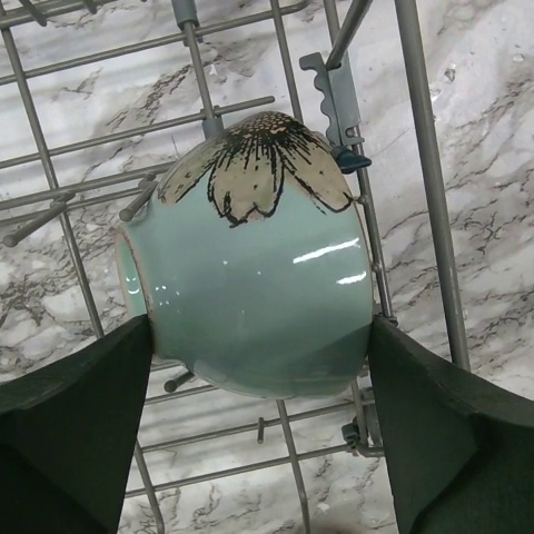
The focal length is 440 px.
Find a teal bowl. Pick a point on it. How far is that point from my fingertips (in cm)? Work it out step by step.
Where the fingertips would meet: pixel (259, 327), depth ≈ 14.9 cm
Teal bowl: pixel (245, 258), depth ≈ 13.1 cm
Ahead = object depth − fingertip depth = 13.1 − 14.9 = -1.8 cm
Right of the fingertips ≈ -0.3 cm
Down from the fingertips ≈ -2.3 cm
Distance = √(ahead² + right² + down²) = √((-1.8)² + (-0.3)² + (-2.3)²) = 2.9 cm
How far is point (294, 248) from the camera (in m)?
0.13
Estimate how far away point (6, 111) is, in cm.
25.4
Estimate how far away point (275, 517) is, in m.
0.30
